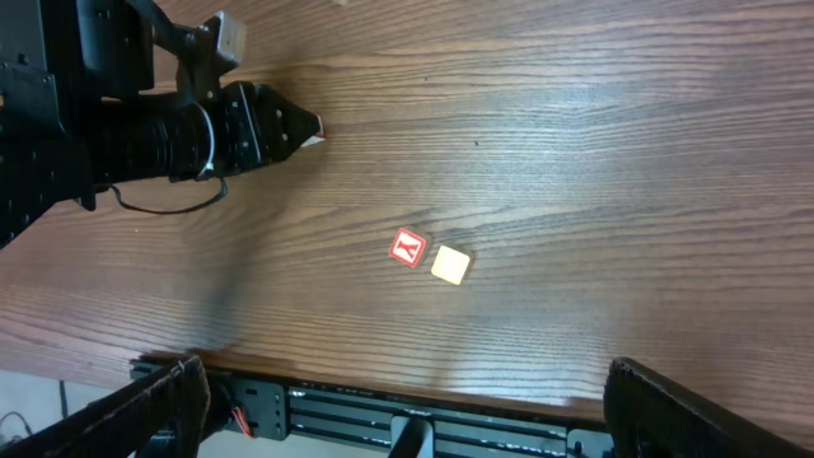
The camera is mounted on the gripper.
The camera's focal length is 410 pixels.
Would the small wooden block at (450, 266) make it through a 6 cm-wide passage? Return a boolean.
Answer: true
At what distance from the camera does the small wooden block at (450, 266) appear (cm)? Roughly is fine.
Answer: 39
